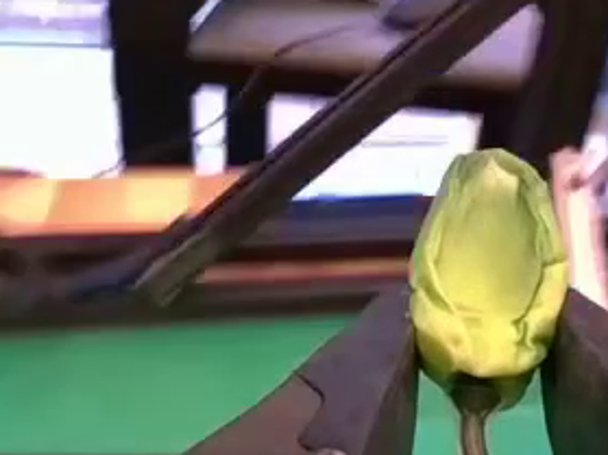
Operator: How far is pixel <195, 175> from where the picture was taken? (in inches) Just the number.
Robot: 21.5
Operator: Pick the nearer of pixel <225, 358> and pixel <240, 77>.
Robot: pixel <225, 358>
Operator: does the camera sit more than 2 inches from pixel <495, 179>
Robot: Yes.
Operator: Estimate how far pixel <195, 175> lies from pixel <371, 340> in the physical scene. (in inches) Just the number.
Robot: 18.7
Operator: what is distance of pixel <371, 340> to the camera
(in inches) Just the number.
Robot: 3.3
